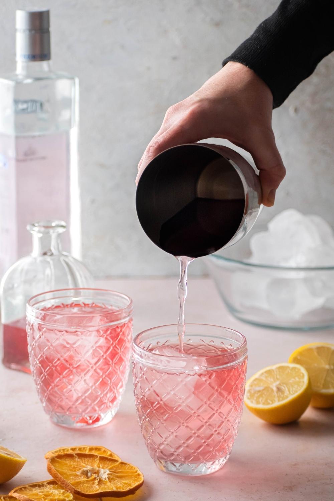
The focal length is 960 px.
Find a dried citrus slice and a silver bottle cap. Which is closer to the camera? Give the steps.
Dried citrus slice: at (83, 449), depth ≈ 72.7 cm
Silver bottle cap: at (32, 35), depth ≈ 91.7 cm
Depths: 72.7 < 91.7
Closer: dried citrus slice
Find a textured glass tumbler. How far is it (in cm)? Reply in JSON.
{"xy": [189, 395], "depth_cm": 70.4}
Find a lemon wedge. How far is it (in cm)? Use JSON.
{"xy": [279, 393], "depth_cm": 79.4}
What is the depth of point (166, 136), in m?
0.735
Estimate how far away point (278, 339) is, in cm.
97.8
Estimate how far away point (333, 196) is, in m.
1.180
